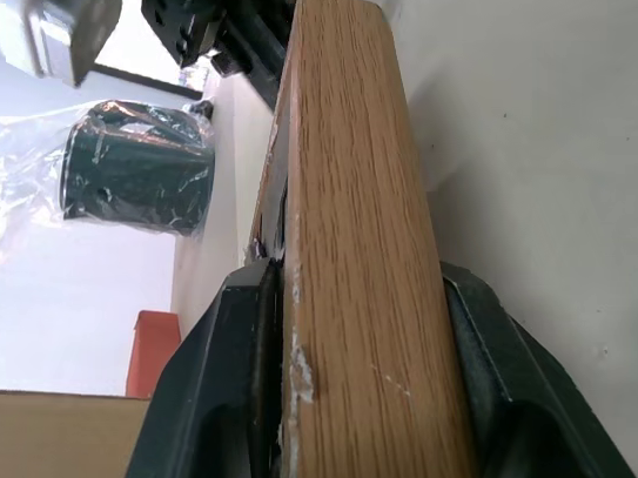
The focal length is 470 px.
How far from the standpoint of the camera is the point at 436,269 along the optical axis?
7.7 centimetres

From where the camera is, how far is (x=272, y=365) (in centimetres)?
6.7

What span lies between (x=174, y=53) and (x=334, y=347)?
16.7 centimetres

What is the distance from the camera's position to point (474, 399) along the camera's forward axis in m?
0.063

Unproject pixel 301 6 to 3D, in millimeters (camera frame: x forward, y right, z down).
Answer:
(124, -5, -62)

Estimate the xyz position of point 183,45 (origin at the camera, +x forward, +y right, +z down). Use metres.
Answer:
(0.185, -0.054, -0.078)

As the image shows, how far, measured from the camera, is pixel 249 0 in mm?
178

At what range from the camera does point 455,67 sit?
0.141 metres

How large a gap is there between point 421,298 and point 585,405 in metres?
0.026

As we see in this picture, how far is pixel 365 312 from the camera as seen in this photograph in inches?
2.71

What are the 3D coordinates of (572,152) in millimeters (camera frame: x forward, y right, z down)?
(103, 56, -19)

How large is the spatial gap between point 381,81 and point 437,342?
0.070 m

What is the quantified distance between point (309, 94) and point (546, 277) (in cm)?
6.6

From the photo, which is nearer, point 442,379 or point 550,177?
point 442,379

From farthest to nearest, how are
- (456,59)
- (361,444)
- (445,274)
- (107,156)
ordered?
(107,156)
(456,59)
(445,274)
(361,444)

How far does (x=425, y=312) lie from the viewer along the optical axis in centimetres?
7.1

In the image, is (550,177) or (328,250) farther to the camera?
(550,177)

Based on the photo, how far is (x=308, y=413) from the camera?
60mm

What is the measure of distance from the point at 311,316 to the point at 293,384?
0.010 metres

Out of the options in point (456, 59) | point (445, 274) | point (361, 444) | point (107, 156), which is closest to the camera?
point (361, 444)

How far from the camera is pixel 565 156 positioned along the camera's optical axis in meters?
0.104

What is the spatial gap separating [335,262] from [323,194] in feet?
0.050
